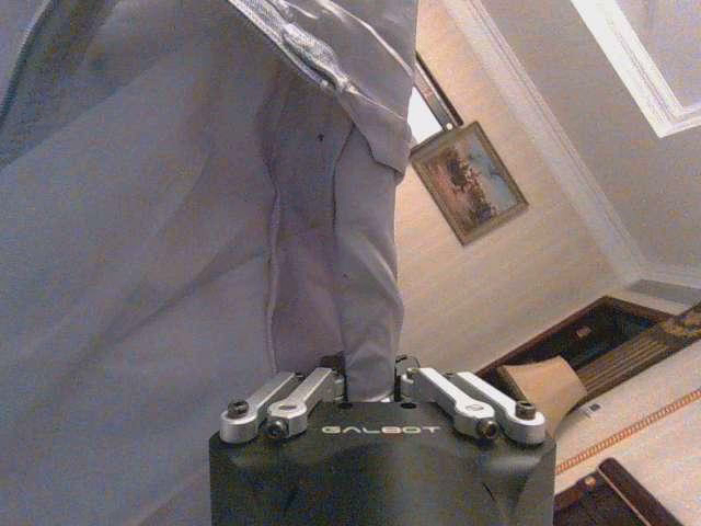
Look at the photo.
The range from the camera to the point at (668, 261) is 315.3 centimeters.
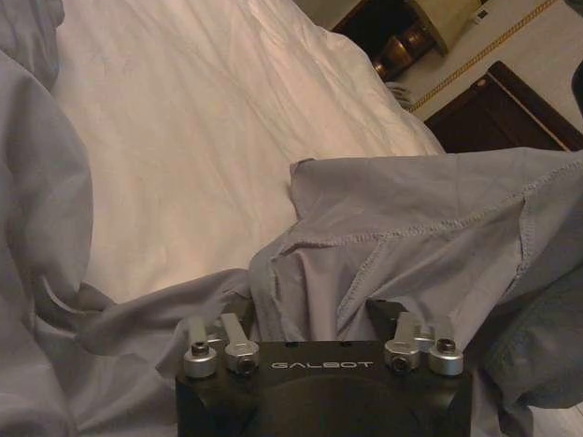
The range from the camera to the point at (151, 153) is 25.7 centimeters.
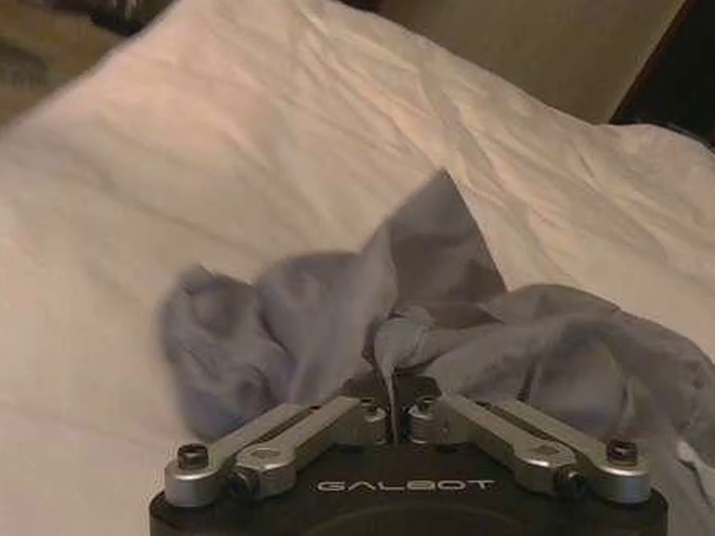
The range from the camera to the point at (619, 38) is 354.1 centimeters.
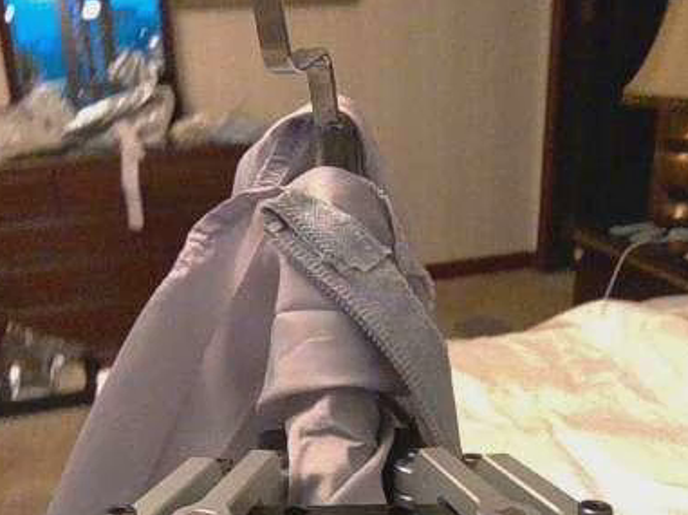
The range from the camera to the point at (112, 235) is 278.8 centimeters.
